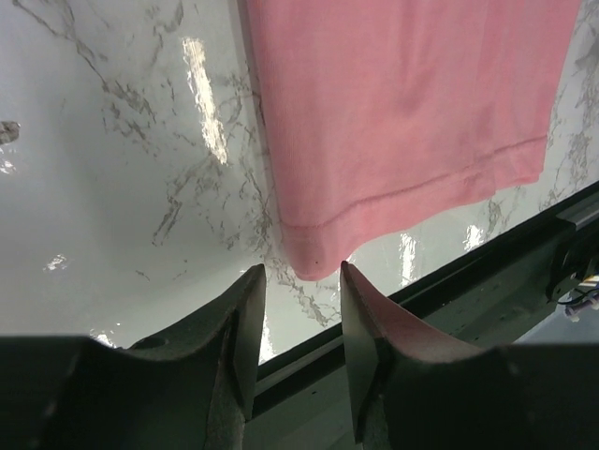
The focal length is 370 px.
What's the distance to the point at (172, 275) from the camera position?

5.7 inches

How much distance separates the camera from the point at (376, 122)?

6.4 inches

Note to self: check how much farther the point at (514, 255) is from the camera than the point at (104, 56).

7.8 inches

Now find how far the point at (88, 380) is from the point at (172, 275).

4.6 inches

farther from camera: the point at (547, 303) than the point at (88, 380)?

yes

